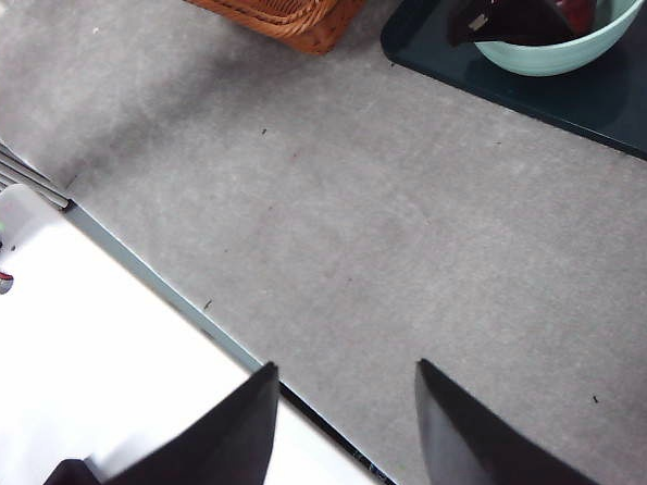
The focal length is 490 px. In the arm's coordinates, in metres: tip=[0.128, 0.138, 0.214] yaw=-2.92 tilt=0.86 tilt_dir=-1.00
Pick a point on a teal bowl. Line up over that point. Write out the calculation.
Teal bowl: pixel (543, 60)
Where the gripper would land: (465, 438)
Gap right in the image ≈ 0.074 m
Gap up in the image ≈ 0.217 m
Image right, in the arm's axes = (cos(yaw), sin(yaw)) = (cos(-2.92), sin(-2.92)) = (-0.976, -0.220)
Image up, in the arm's axes = (-sin(yaw), cos(yaw)) = (0.220, -0.976)
Move = gap right × image right + gap up × image up = 0.074 × (-0.976, -0.220) + 0.217 × (0.220, -0.976) = (-0.024, -0.228) m
New position = tip + move = (0.128, 0.138) + (-0.024, -0.228) = (0.104, -0.090) m
Distance to move = √((-0.024)² + (-0.228)²) = 0.229 m
Lined up to begin with (within 0.02 m)? 0.229 ≥ 0.02, so no
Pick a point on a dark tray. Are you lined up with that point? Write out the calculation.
Dark tray: pixel (622, 102)
Where the gripper would land: (465, 438)
Gap right in the image ≈ 0.122 m
Gap up in the image ≈ 0.207 m
Image right, in the arm's axes = (cos(yaw), sin(yaw)) = (cos(-2.92), sin(-2.92)) = (-0.976, -0.220)
Image up, in the arm's axes = (-sin(yaw), cos(yaw)) = (0.220, -0.976)
Move = gap right × image right + gap up × image up = 0.122 × (-0.976, -0.220) + 0.207 × (0.220, -0.976) = (-0.074, -0.229) m
New position = tip + move = (0.128, 0.138) + (-0.074, -0.229) = (0.054, -0.091) m
Distance to move = √((-0.074)² + (-0.229)²) = 0.241 m
Lined up (within 0.02 m)? 0.241 ≥ 0.02, so no
